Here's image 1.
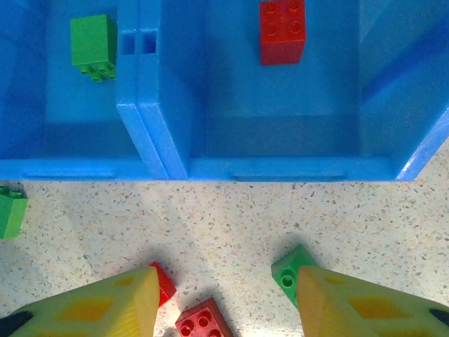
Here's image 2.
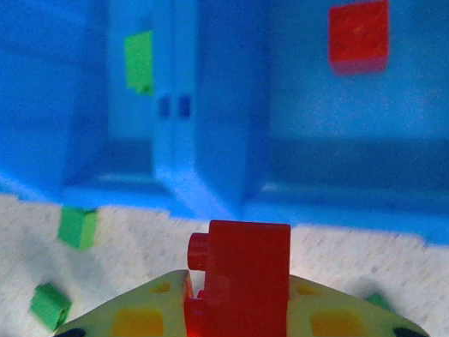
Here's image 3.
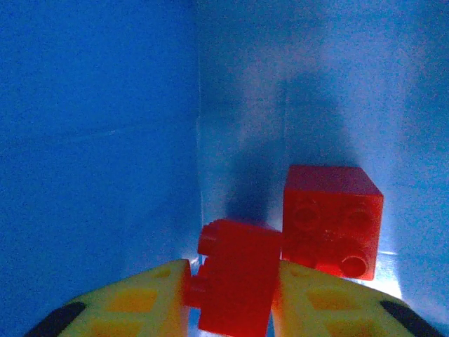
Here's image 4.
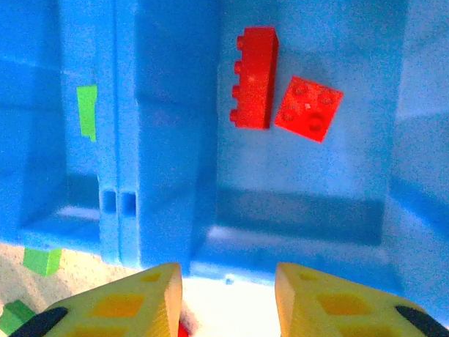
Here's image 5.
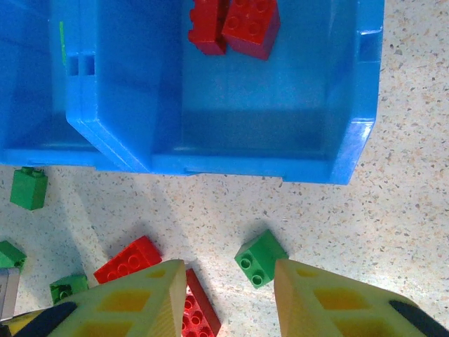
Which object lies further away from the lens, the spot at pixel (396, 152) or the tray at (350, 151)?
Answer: The spot at pixel (396, 152).
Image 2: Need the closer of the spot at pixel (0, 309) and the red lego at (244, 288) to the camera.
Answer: The red lego at (244, 288).
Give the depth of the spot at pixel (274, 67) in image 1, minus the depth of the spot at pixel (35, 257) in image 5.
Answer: -84 mm.
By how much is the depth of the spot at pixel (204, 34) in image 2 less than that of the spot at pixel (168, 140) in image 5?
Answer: 76 mm.
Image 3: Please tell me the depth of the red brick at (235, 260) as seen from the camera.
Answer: 72 mm.
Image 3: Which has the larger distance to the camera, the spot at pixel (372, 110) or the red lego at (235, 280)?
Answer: The spot at pixel (372, 110).
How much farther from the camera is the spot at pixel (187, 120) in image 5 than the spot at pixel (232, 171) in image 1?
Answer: 62 mm.
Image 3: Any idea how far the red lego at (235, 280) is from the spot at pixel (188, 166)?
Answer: 66 mm.
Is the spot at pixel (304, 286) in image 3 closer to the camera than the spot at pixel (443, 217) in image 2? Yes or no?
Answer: Yes.
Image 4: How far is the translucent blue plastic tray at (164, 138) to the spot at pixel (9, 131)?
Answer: 154 mm.
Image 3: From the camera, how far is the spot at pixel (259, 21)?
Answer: 118 mm.
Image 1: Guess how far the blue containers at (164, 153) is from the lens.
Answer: 171 mm.
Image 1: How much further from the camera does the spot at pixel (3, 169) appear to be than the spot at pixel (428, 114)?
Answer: 71 mm.
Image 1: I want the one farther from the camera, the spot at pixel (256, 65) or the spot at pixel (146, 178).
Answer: The spot at pixel (256, 65).
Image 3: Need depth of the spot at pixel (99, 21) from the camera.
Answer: 69 mm.
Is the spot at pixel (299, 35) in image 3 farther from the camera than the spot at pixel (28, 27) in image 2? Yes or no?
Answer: No.
